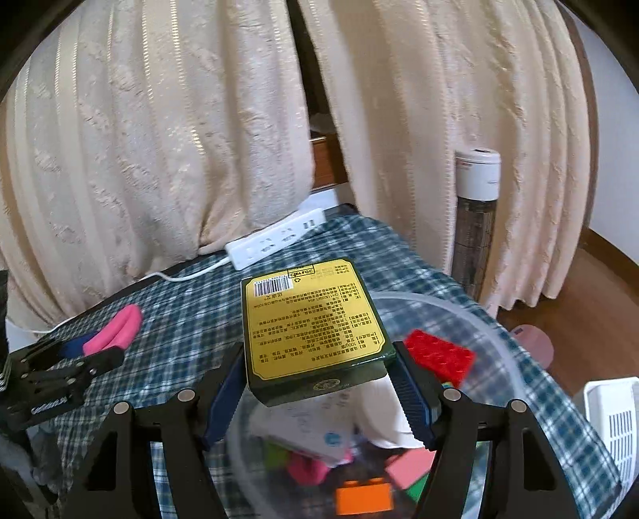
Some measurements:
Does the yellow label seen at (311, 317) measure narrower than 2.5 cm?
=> No.
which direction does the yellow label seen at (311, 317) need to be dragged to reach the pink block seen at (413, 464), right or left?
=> Right.
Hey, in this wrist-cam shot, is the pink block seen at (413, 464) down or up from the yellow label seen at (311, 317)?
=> Down.
